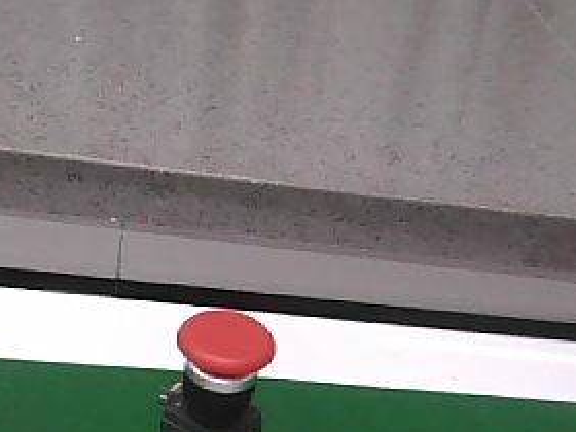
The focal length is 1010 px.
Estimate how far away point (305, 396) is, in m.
0.481
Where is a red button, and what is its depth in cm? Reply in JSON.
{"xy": [229, 346], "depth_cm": 37.5}
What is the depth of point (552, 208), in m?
0.625
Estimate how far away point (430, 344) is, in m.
0.655
